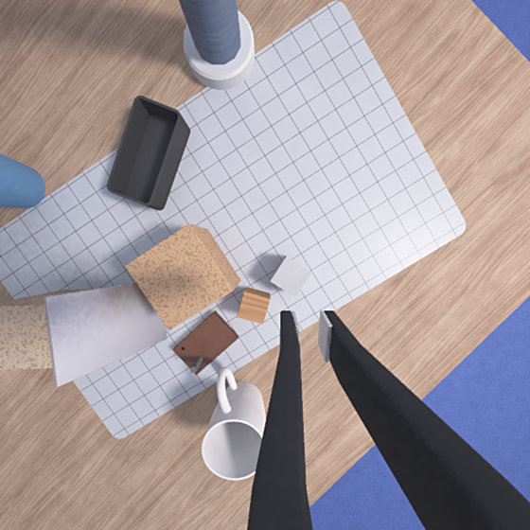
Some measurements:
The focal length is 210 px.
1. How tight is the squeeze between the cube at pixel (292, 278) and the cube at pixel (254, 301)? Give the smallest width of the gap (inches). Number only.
0.8
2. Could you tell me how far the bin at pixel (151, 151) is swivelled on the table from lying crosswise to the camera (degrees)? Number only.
69
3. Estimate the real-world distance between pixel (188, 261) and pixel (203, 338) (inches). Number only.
5.2
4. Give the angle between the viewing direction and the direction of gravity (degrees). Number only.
4
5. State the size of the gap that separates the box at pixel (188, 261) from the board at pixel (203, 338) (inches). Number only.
0.7
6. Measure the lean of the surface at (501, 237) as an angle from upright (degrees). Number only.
90
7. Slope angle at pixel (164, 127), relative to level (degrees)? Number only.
0
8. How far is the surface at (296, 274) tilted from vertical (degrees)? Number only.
90
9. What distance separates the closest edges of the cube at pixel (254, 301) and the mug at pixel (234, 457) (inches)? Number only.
2.8
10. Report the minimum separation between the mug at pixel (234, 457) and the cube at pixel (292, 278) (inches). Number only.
5.1
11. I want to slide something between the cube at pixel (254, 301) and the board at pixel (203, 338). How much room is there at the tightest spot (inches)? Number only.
1.1
